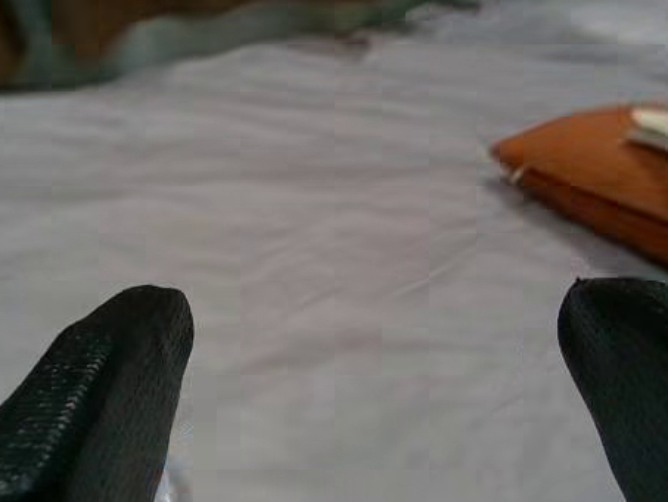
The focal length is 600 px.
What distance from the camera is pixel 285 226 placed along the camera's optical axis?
0.62 meters

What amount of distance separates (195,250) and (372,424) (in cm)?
25.9

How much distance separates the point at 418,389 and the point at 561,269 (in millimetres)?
209

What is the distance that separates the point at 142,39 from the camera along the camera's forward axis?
0.92 meters

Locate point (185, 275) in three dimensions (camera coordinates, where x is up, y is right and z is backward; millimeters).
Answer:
(-23, -138, -554)

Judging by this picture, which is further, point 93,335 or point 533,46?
point 533,46

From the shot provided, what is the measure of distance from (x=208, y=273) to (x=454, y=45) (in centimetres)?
65.7

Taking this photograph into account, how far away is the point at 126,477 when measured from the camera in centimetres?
7.2

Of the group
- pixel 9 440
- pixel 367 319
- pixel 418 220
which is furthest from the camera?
pixel 418 220

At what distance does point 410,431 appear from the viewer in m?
0.42

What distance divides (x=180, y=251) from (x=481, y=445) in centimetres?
33.2

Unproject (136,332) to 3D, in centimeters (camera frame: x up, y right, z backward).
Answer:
(-1.1, -2.6, -7.9)

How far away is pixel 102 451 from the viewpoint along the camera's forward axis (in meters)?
0.07

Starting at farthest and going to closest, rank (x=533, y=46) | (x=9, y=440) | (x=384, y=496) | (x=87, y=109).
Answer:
(x=533, y=46) > (x=87, y=109) > (x=384, y=496) > (x=9, y=440)

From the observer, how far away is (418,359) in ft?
1.56

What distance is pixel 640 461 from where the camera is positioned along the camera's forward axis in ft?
0.25

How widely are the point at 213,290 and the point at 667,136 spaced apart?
0.42m

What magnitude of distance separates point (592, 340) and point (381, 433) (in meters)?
0.35

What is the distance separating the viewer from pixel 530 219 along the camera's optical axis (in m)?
0.63

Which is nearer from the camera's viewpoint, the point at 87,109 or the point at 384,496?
the point at 384,496

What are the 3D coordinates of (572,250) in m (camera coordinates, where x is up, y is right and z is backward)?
(0.001, 0.237, -0.587)

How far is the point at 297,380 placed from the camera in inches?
17.98

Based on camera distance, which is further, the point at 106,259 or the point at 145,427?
the point at 106,259
